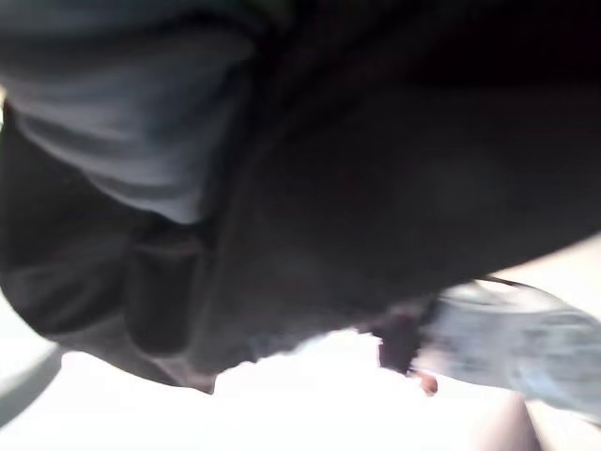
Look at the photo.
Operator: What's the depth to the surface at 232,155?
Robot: 9.8 cm.
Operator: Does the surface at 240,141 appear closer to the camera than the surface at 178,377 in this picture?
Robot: Yes.
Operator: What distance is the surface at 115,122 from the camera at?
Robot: That's 7.5 cm.
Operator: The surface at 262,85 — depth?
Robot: Close to 7.8 cm.
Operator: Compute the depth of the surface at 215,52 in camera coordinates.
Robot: Maybe 6.2 cm.
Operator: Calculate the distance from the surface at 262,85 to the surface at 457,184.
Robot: It comes to 6.6 cm.
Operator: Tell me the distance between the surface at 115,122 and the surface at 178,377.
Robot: Looks like 10.5 cm.
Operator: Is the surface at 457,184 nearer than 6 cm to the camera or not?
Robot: No.
